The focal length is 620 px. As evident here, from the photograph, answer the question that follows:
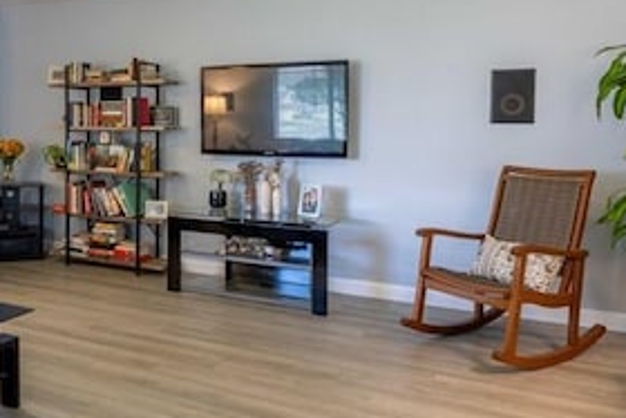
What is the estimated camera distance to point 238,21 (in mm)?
4901

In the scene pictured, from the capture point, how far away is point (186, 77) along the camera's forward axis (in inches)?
202

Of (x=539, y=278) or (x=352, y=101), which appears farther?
(x=352, y=101)

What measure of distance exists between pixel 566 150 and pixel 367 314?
1.63 meters

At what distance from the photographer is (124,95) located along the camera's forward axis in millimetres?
5311

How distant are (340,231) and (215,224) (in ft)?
3.15

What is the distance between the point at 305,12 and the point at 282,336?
7.94 feet

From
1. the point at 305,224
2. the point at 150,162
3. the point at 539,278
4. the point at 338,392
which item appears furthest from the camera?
the point at 150,162

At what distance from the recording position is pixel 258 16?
15.9 feet

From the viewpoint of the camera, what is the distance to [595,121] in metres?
4.23

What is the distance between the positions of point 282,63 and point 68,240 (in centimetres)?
243

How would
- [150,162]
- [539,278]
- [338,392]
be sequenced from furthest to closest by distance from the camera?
[150,162] > [539,278] > [338,392]

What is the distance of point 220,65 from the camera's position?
4975 millimetres

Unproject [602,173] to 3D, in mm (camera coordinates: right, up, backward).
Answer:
(1731, 245, -4269)

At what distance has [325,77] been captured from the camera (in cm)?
462

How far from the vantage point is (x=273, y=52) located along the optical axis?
190 inches

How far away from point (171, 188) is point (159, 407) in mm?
2801

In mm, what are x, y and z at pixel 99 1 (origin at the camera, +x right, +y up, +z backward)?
(-1945, 1893, -5296)

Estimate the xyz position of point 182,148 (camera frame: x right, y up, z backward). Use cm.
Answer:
(-114, 52, -522)

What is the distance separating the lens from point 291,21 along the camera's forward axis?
15.6 feet

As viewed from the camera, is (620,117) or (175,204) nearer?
(620,117)

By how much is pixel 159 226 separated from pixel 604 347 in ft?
10.8
